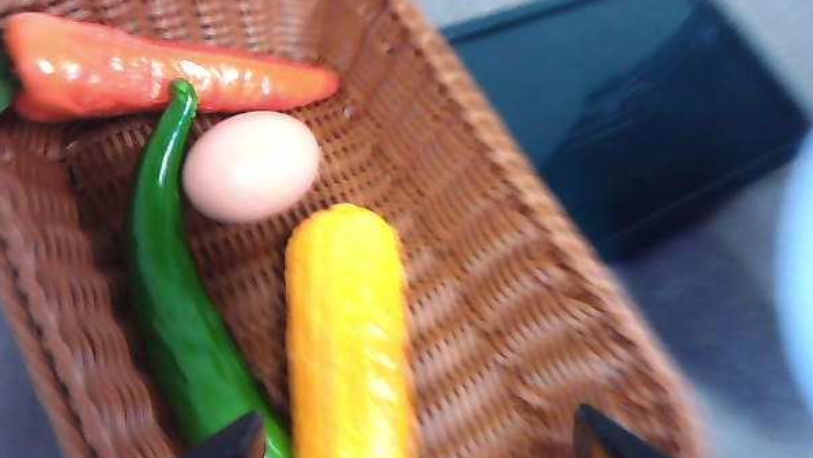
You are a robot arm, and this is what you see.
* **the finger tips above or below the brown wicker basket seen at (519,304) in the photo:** below
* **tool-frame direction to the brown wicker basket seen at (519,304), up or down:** down
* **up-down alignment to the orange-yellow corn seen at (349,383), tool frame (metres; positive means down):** 0.044
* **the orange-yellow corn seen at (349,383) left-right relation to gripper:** left
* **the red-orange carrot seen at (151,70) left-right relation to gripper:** left
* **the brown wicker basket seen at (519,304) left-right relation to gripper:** right
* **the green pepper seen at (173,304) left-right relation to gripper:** left
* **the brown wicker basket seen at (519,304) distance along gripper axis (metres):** 0.147
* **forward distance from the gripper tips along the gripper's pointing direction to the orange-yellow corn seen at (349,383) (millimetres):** 91
